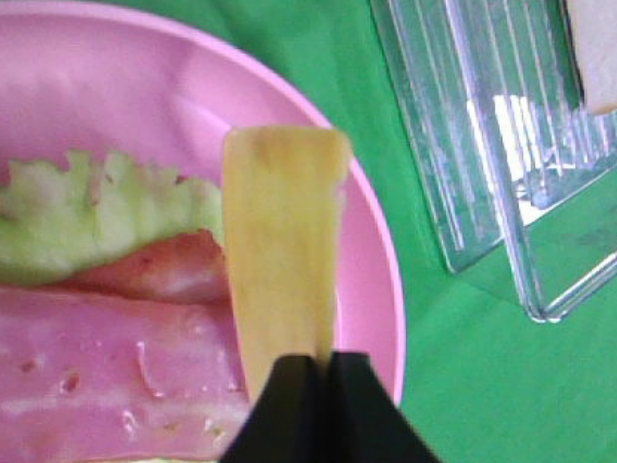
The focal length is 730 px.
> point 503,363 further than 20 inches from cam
nope
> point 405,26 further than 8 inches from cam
yep
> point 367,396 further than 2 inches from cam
yep
